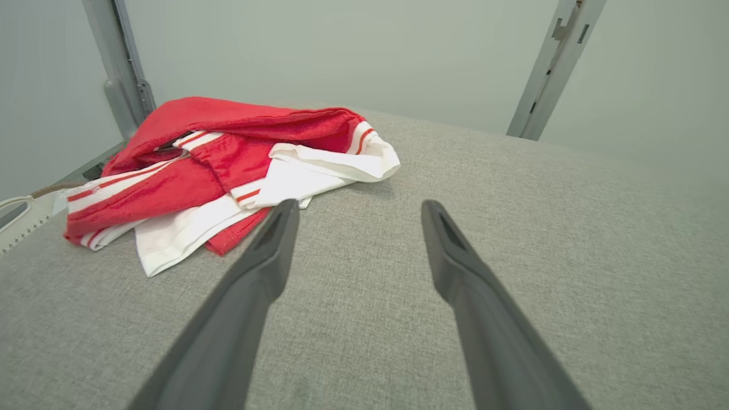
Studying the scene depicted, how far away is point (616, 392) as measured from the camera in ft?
0.57

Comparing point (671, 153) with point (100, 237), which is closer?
point (100, 237)

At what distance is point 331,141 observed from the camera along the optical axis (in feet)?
0.95

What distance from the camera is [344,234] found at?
237 millimetres

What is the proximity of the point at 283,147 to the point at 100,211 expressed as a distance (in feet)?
0.47

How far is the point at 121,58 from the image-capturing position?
0.72 m

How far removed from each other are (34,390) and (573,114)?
865mm

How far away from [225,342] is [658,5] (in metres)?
0.82

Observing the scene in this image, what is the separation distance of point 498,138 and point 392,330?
32.9 centimetres

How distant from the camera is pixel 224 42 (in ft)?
2.25

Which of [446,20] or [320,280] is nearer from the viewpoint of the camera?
[320,280]

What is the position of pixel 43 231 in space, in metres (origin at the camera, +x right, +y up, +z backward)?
(-0.256, -0.022, -0.221)

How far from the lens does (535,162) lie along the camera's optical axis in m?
0.37

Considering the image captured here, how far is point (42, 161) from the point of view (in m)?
0.60

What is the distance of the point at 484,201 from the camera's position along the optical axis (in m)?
0.28

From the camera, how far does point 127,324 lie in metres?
0.17

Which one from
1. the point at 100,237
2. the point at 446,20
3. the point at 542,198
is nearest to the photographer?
the point at 100,237

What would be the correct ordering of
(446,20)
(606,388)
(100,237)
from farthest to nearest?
(446,20) > (100,237) > (606,388)

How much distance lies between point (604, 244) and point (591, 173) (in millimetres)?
135

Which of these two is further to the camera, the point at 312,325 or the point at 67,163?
the point at 67,163

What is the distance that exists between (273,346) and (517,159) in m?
0.33

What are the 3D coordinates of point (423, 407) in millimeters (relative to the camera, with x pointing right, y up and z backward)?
(31, -106, -161)

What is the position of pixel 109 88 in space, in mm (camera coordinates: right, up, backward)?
(-640, 293, -703)
